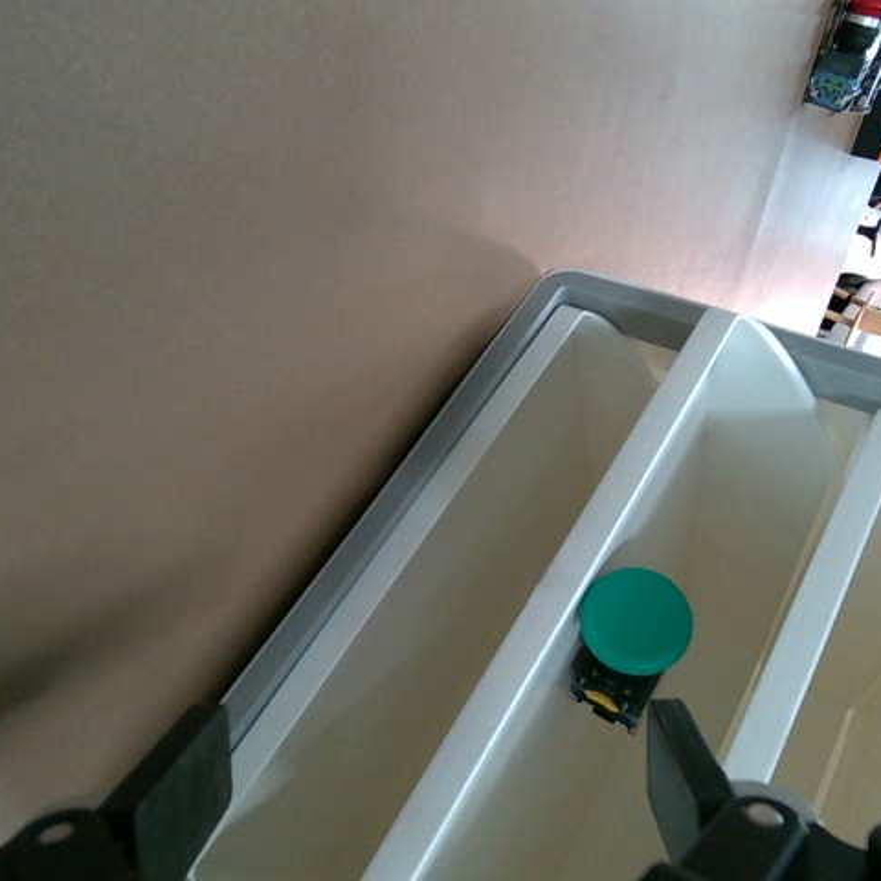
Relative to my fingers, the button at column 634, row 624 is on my right.
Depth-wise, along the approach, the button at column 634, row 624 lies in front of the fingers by 6.0 cm.
